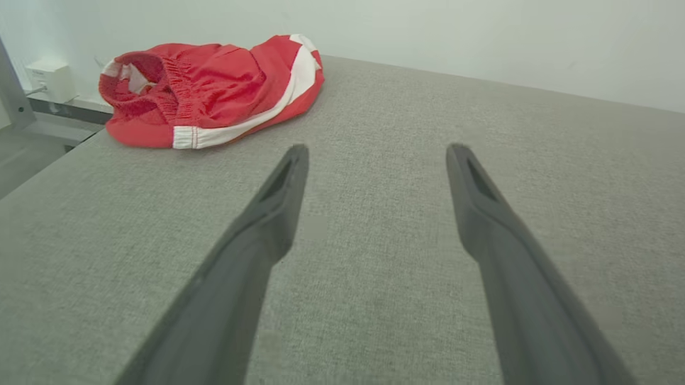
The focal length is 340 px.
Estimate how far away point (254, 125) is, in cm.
29.7
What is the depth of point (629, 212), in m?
0.265
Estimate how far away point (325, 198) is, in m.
0.256
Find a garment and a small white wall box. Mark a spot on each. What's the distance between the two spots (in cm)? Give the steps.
Garment: pixel (193, 96), depth ≈ 30.7 cm
Small white wall box: pixel (49, 71), depth ≈ 79.5 cm
Offset across the image ≈ 63.8 cm
Depth offset = 79.5 - 30.7 = 48.8 cm
Straight-line distance = √(offset across the image² + depth offset²) = √(63.8² + 48.8²) = 80.3 cm
